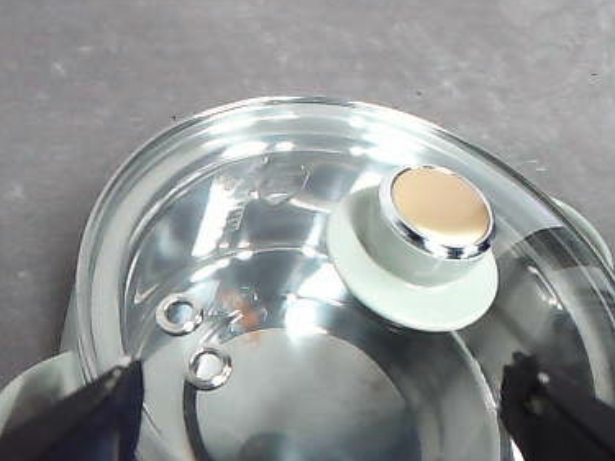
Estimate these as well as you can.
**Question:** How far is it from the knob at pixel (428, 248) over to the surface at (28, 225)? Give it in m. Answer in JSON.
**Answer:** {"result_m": 0.29}

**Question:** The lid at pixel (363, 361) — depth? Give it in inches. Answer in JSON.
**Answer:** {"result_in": 16}

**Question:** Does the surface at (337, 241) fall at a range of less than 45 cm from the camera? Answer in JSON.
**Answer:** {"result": true}

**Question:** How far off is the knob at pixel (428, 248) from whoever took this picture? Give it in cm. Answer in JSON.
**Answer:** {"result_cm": 26}

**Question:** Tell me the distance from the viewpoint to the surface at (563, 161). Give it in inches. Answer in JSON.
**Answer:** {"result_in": 25}

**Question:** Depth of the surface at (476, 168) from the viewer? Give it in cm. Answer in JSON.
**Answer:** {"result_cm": 38}

